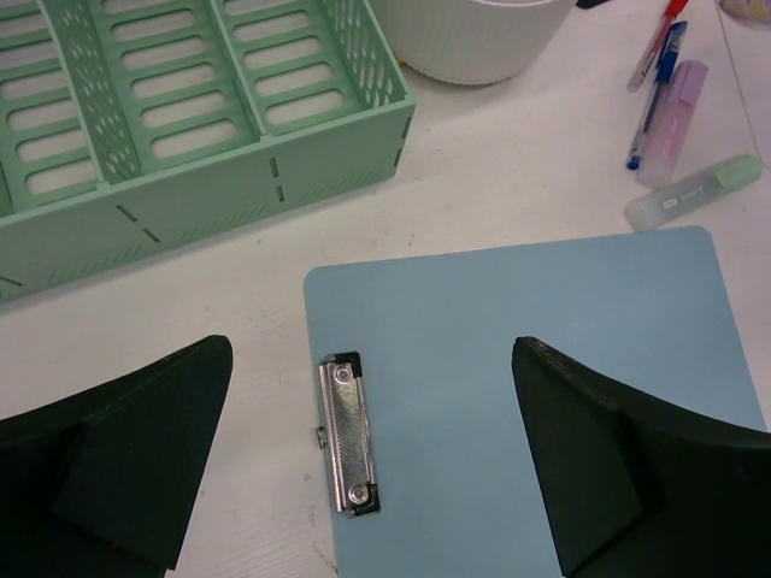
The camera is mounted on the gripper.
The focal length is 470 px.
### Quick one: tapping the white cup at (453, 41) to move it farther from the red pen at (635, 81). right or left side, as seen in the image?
Right

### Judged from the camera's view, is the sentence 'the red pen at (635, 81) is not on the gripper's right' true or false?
False

